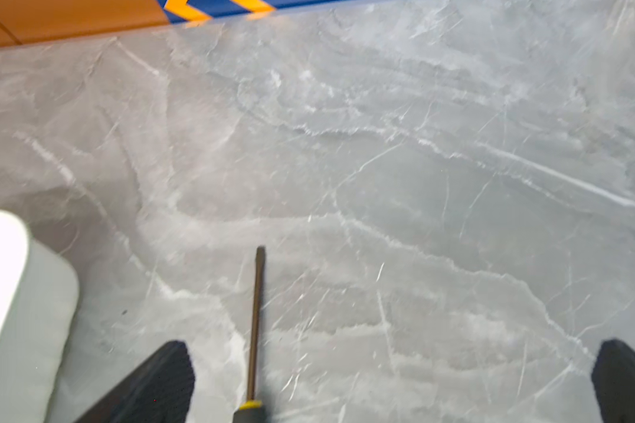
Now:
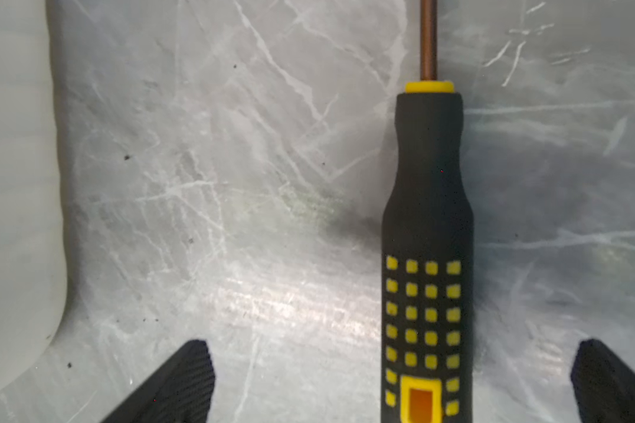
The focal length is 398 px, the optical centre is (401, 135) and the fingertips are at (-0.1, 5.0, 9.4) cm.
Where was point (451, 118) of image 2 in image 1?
[258, 420]
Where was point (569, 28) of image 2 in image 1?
[317, 365]
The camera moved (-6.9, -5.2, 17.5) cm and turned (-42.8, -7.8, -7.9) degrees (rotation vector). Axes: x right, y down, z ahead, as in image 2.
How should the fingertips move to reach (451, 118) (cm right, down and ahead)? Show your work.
In image 1: (258, 420)
Lens distortion: small
Corrected for the turn = (258, 420) rotated by (42.8, 7.8, 7.9) degrees = (326, 68)
Disparity in x = 326 - 451 = -125 px
Pixels from centre = 326 - 401 = -75 px
Depth = (focal length · move right - pixels from centre · move ahead) / disparity = (398 · (-6.9) - (-75) · 17.5) / (-125) = (-2746.2 - (-1312.5)) / (-125) = -1433.7 / (-125) = 11.5 cm
Right of the camera = (x - centre x) · depth / focal length = (451 - 401) · 11.5 / 398 = 1.4 cm
Down from the camera = (y - centre y) · depth / focal length = (118 - 135) · 11.5 / 398 = -0.5 cm
From the fingertips = (right, down, depth) - fingertips = (1.4, -0.5, 11.5) - (-0.1, 5.0, 9.4) = (1.5, -5.5, 2.1) cm
Between the fingers? no
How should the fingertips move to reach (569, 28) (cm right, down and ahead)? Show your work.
In image 1: (317, 365)
Lens distortion: small
Corrected for the turn = (317, 365) rotated by (42.8, 7.8, 7.9) degrees = (373, 36)
Disparity in x = 373 - 569 = -196 px
Pixels from centre = 373 - 401 = -28 px
Depth = (focal length · move right - pixels from centre · move ahead) / disparity = (398 · (-6.9) - (-28) · 17.5) / (-196) = (-2746.2 - (-490)) / (-196) = -2256.2 / (-196) = 11.5 cm
Right of the camera ≈ 4.9 cm
Down from the camera ≈ -2.9 cm
From the fingertips = (right, down, depth) - fingertips = (4.9, -2.9, 11.5) - (-0.1, 5.0, 9.4) = (5.0, -7.9, 2.1) cm
Between the fingers? no
